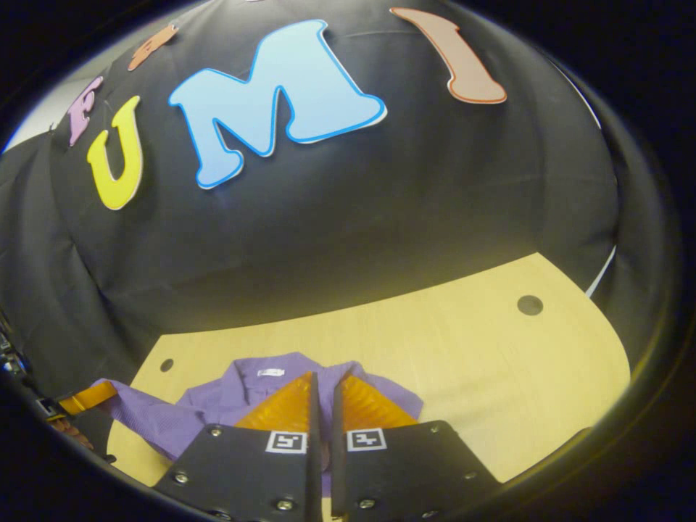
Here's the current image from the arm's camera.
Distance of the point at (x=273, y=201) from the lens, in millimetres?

It's 349 mm away.

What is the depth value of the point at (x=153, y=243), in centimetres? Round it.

It's roughly 39 cm from the lens.

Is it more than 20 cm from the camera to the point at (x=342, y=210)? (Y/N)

Y

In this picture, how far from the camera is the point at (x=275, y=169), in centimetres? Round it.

It's about 32 cm away.

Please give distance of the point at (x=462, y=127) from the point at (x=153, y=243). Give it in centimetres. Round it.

Around 67 cm, point to point.

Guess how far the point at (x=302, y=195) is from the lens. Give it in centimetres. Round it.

34 cm.

